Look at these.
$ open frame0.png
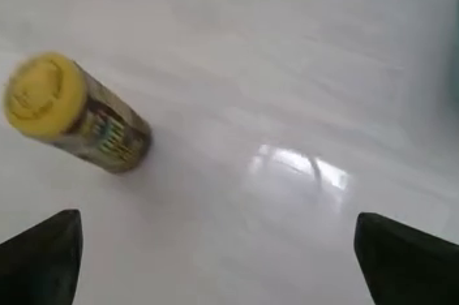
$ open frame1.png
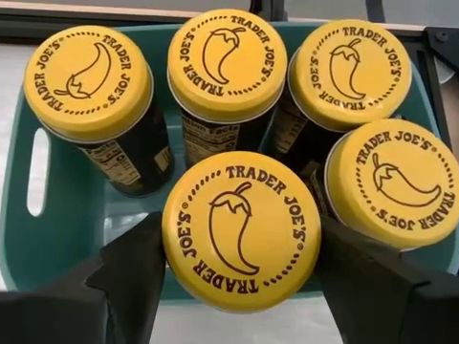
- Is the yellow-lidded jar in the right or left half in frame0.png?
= left
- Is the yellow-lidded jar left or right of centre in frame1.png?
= left
